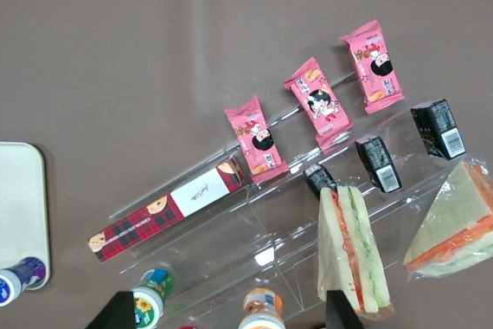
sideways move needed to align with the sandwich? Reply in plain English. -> From here, 22.5 centimetres right.
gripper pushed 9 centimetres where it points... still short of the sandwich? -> Yes.
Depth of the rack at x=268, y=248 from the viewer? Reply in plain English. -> Depth: 57.6 centimetres.
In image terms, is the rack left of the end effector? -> No.
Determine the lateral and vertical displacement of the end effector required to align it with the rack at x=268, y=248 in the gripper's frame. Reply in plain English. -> Move the gripper 3.2 centimetres right and 11.9 centimetres down.
